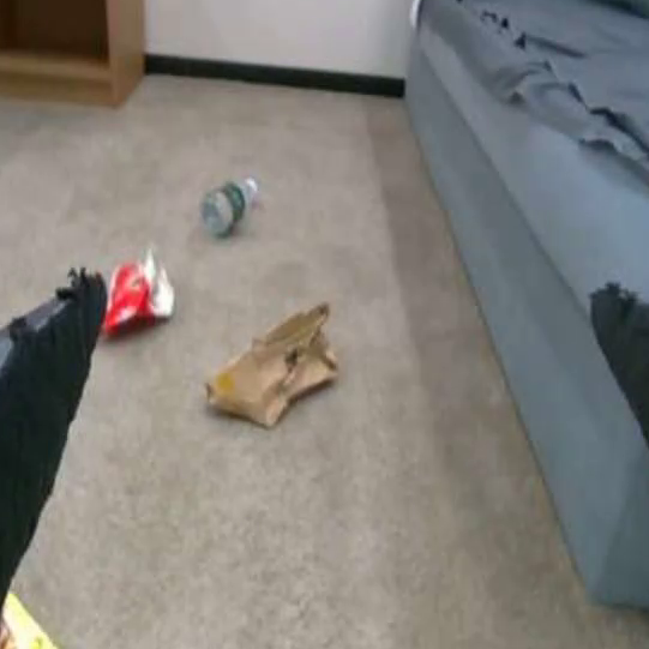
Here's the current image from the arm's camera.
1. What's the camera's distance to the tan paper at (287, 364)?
It's roughly 75.8 centimeters from the lens.
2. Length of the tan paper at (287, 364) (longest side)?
It comes to about 15.6 centimeters.
